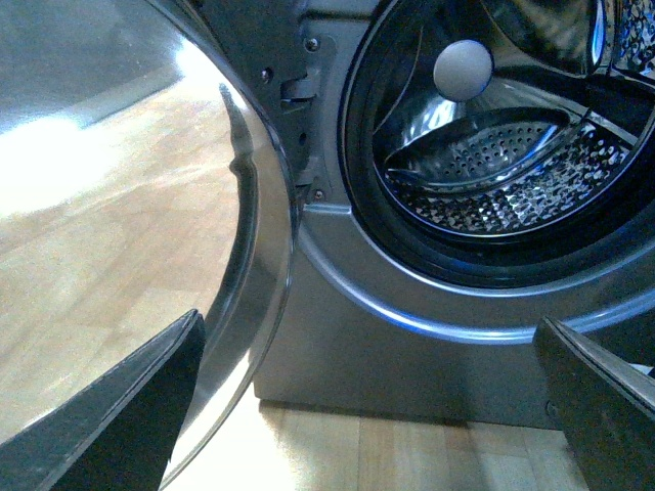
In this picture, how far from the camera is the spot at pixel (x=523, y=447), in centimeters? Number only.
64.0
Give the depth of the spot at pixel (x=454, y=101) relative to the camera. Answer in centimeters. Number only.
81.0
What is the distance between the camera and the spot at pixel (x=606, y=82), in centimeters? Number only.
72.6
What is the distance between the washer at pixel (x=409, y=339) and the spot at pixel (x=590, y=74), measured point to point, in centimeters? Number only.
62.5
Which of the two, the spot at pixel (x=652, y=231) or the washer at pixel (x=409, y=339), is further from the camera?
washer at pixel (x=409, y=339)
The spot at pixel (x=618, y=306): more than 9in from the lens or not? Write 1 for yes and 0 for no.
1
